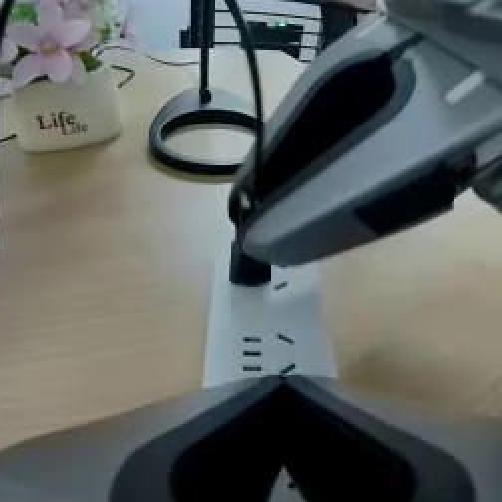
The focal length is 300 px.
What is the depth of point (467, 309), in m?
0.182
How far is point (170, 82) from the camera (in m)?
0.505
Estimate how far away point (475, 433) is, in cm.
4.1
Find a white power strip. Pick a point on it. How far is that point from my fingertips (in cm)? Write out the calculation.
Where the fingertips would meet: at (286, 359), depth ≈ 11.0 cm
White power strip: at (269, 341), depth ≈ 13.1 cm
Ahead = object depth - fingertip depth = 13.1 - 11.0 = 2.1 cm
Right of the fingertips ≈ -0.6 cm
Down from the fingertips ≈ 0.1 cm
Distance = √(ahead² + right² + down²) = √(2.1² + (-0.6)² + 0.1²) = 2.2 cm
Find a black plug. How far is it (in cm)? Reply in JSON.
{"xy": [251, 273], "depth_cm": 15.6}
